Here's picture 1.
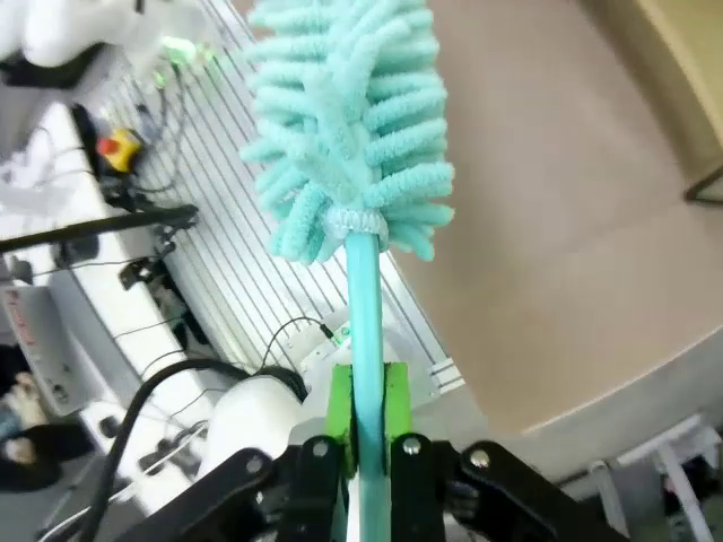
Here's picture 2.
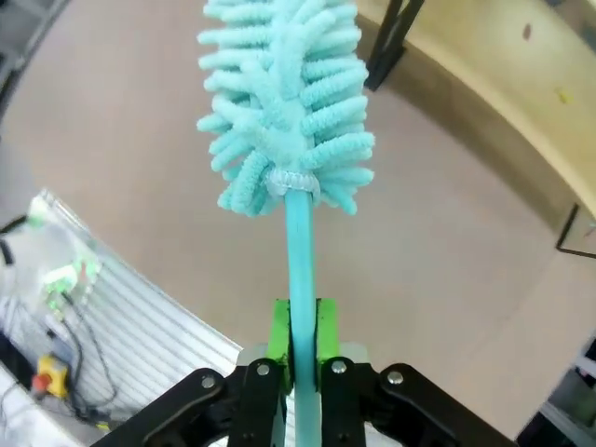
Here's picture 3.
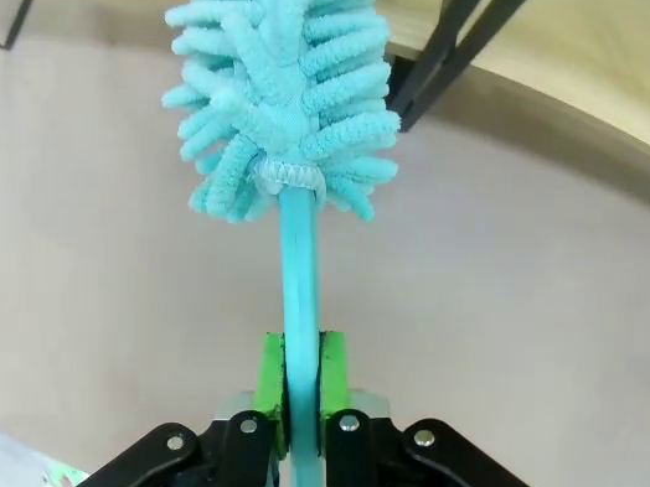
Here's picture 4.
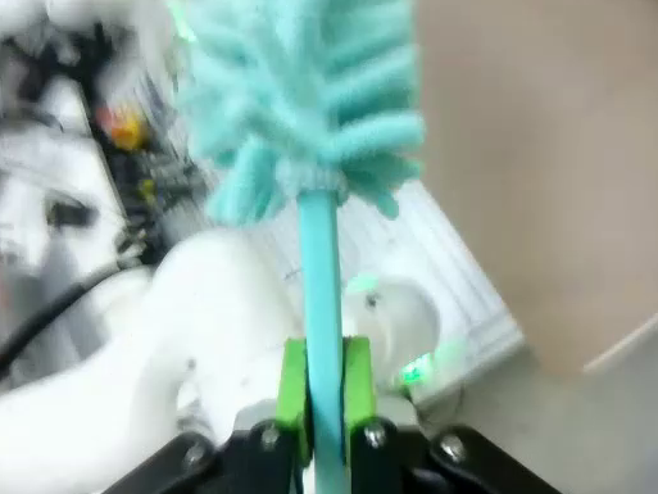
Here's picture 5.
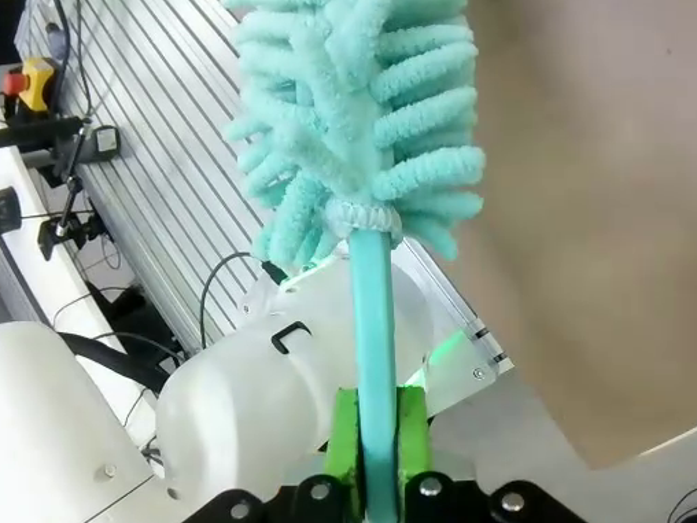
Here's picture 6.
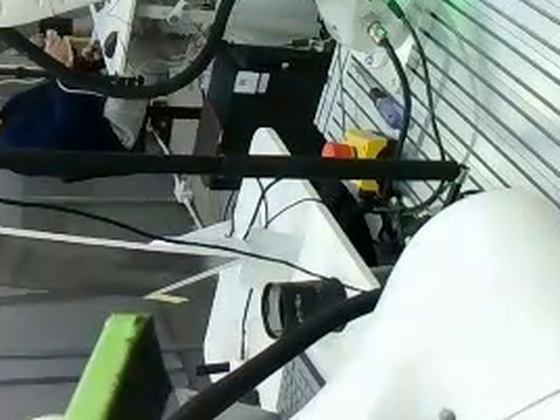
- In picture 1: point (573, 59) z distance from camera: 0.431 meters
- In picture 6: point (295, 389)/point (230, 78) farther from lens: Point (230, 78)
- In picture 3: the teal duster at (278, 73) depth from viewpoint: 0.106 meters
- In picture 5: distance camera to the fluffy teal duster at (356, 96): 0.111 meters
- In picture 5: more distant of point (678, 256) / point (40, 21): Point (40, 21)
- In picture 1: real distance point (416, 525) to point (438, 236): 0.491 meters
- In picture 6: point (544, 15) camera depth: 0.831 meters
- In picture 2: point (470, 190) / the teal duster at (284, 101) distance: 0.419 meters
